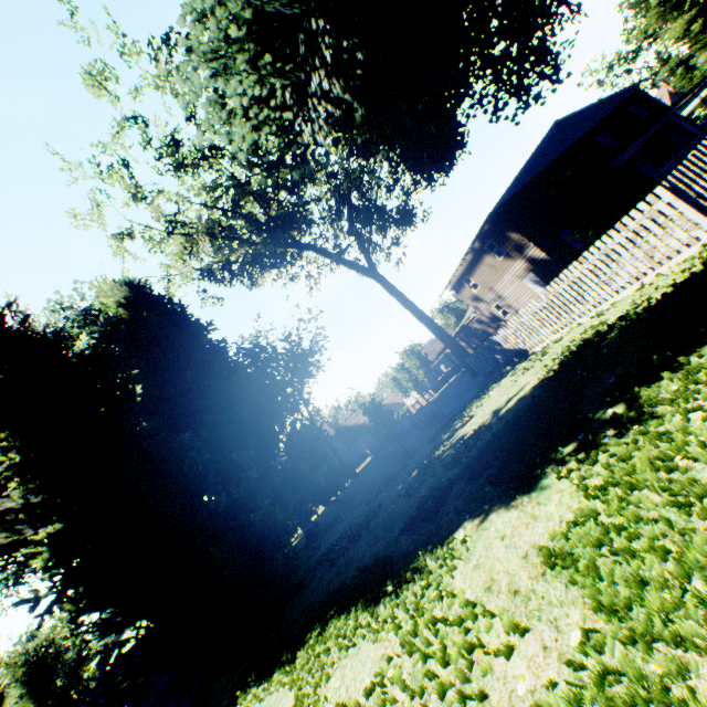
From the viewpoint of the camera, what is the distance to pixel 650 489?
8.60 ft

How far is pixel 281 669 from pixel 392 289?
64.5 ft

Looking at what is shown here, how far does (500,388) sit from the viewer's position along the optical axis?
11234 mm

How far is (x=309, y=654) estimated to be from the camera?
218 inches

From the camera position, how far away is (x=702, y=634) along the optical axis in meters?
1.58

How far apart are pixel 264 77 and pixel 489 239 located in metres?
20.7

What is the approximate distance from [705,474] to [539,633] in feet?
5.03

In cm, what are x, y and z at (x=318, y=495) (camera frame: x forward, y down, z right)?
(2612, 1049, -257)

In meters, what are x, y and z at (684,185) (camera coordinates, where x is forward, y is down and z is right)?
(6.39, -3.05, 5.98)

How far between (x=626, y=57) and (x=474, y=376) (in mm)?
76055

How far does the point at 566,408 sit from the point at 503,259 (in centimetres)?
2447

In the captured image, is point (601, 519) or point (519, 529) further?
point (519, 529)

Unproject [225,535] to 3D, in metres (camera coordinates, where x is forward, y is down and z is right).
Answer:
(11.51, 5.92, -4.15)

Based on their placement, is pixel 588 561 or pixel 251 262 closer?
pixel 588 561

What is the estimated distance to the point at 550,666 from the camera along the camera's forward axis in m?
2.12

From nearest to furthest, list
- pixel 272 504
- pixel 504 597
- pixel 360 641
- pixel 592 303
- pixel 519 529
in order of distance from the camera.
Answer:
pixel 504 597 → pixel 519 529 → pixel 360 641 → pixel 592 303 → pixel 272 504

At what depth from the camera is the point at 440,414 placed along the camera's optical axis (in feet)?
50.4

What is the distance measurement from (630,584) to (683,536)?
457 mm

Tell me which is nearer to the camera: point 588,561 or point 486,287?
point 588,561

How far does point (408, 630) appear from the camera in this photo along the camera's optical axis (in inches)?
144

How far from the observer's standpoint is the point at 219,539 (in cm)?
1140

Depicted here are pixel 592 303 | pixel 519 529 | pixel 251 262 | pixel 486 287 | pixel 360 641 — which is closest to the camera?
pixel 519 529

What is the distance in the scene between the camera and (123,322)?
25.2 m
